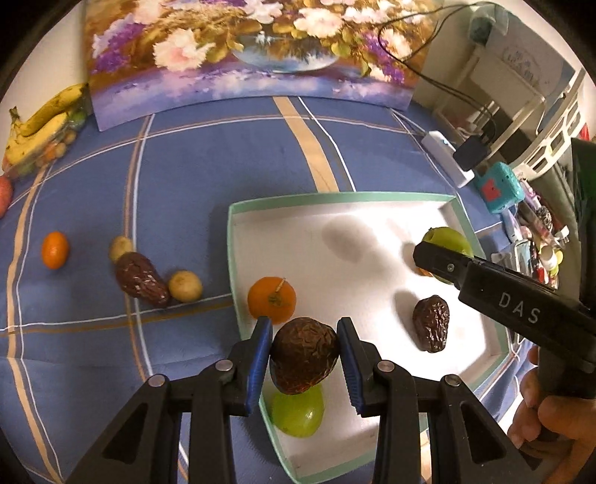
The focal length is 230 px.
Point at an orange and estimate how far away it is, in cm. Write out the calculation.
Position in the image: (272, 296)
Edge pixels: (247, 300), (295, 300)
Apparent span = 295 - 247 = 48 px
Real span ~ 3.4 cm
Depth = focal length * real span / apparent span = 230 * 3.4 / 48 = 16.3 cm
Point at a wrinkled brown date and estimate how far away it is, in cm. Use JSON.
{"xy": [137, 278], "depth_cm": 14.0}
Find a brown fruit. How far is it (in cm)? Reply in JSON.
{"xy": [305, 348], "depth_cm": 10.0}
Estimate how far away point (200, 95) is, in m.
0.249
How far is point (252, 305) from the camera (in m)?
0.154
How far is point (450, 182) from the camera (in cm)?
31.8
